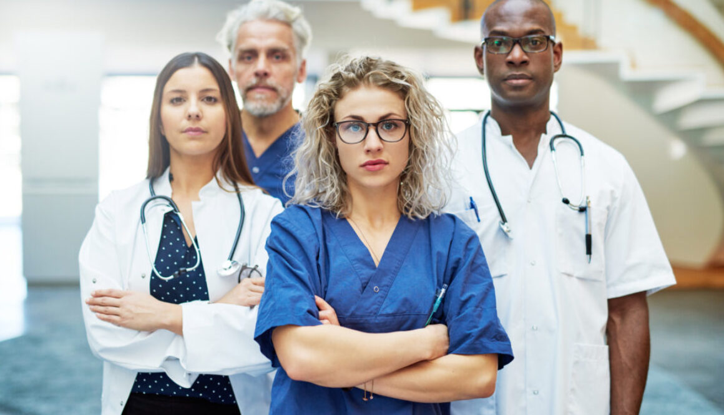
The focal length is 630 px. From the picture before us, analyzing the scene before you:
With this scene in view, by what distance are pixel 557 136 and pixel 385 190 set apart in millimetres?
534

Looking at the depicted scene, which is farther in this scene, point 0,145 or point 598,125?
point 0,145

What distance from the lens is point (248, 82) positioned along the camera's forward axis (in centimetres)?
204

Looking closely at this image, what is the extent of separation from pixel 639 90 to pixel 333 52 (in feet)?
10.5

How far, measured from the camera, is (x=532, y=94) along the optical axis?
5.11ft

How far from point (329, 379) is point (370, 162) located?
0.44 m

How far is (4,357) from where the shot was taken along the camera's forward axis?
4148 millimetres

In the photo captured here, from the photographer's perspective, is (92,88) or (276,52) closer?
(276,52)

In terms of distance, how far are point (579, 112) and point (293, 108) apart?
5.34 metres

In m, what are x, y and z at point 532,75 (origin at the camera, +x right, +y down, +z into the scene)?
(0.42, -0.32, 1.54)

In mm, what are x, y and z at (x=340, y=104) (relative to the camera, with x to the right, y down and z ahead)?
(-46, -219, 1338)

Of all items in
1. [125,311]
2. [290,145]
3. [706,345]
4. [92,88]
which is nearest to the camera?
[125,311]

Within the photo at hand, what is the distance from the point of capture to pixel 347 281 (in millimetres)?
1251

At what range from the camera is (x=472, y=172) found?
5.24 feet

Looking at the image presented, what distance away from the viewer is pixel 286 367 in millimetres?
1167

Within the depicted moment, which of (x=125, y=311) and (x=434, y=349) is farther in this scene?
(x=125, y=311)

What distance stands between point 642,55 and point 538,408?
15.8 ft

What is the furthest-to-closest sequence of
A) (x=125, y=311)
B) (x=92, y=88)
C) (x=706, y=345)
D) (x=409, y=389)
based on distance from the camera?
(x=92, y=88) > (x=706, y=345) > (x=125, y=311) > (x=409, y=389)

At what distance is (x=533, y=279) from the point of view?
1.50m

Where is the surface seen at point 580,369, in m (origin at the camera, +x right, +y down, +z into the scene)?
(0.51, 0.38, 1.48)

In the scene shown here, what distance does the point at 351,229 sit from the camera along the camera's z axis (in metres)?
1.33

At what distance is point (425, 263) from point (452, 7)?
16.2 feet

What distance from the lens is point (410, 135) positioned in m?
1.35
